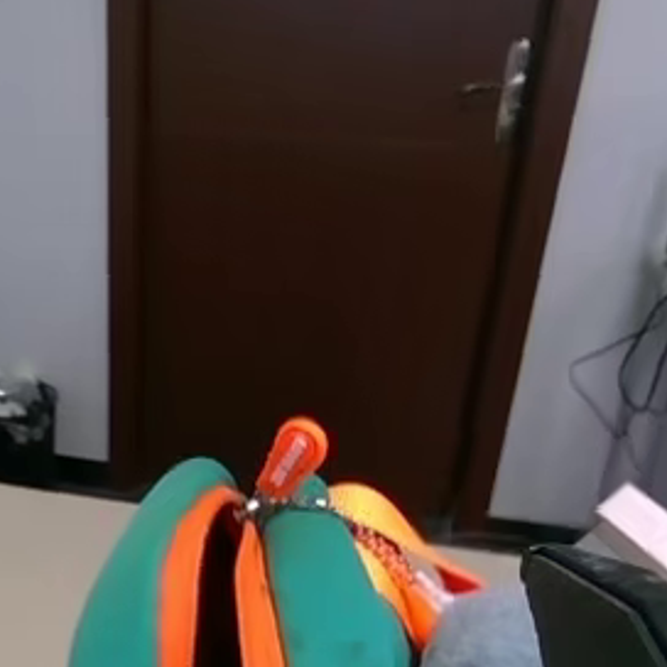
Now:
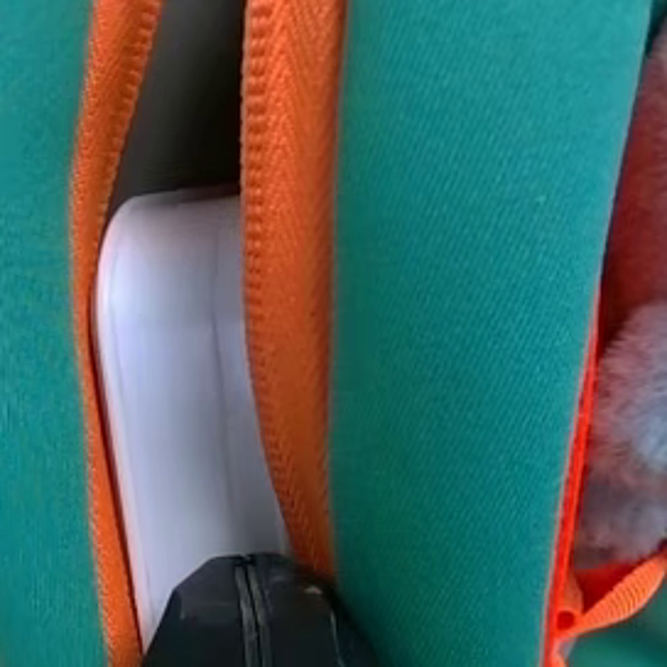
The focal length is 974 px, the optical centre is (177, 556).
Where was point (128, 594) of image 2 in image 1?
out of view
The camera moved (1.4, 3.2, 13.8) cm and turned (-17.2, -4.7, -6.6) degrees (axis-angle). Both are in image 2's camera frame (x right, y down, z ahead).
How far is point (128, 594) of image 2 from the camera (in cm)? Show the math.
Match in image 1: out of view, so can't triangulate
Estimated depth: about 11.5 cm
